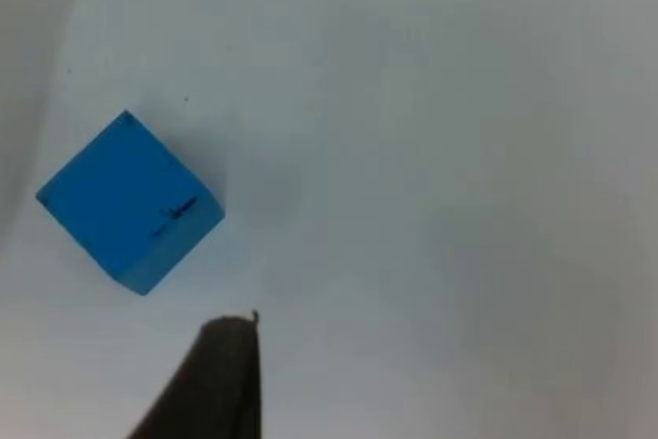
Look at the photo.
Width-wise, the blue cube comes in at 6.4 centimetres.
